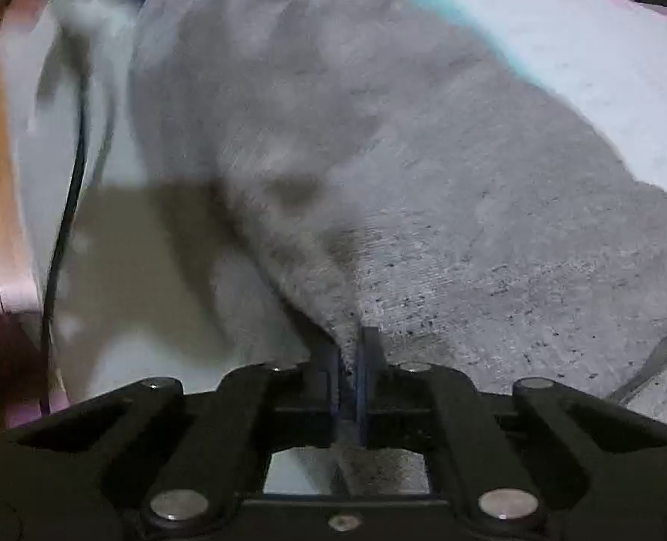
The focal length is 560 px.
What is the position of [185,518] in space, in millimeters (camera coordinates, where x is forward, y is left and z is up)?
(57, 17, -28)

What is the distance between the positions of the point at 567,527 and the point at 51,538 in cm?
5.7

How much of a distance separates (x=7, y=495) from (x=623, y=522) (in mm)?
73

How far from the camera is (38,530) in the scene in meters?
0.053

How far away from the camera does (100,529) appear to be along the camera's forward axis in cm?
5.5

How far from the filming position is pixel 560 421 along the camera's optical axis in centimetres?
7.6

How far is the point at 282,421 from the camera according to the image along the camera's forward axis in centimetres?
9.0

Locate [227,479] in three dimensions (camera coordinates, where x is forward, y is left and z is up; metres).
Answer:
(0.064, 0.013, -0.026)

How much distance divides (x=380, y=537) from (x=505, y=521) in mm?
14

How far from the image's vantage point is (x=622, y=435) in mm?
75

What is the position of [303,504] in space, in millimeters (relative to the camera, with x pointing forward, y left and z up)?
(62, 4, -28)

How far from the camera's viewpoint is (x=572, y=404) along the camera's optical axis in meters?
0.082

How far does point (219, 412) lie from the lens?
8.1 cm

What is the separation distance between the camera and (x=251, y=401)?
84 millimetres

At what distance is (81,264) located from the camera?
0.193m
